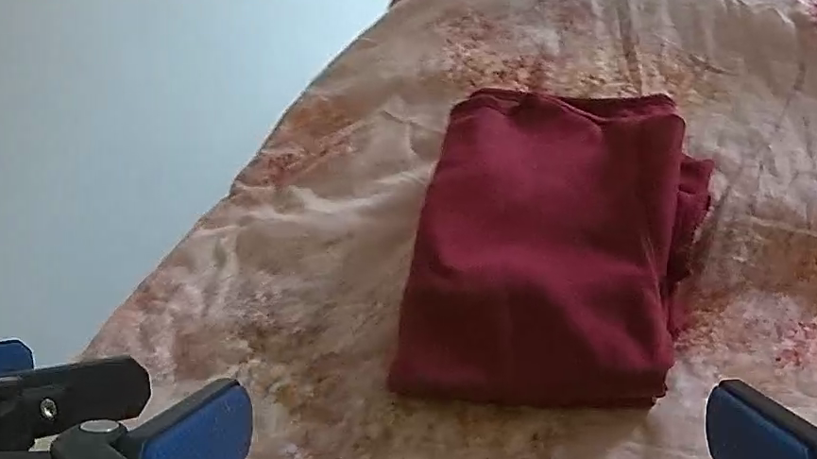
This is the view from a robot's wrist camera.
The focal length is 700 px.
Question: Say the maroon cloth seen at <562, 211> is blown rightward. Does it drift toward the edge or the middle of the image?
A) the middle B) the edge
Answer: B

Question: Which way, right or left, should you tell someone standing behind the camera and facing the same way to turn so the maroon cloth seen at <562, 211> is straight ahead?
A) left B) right
Answer: B

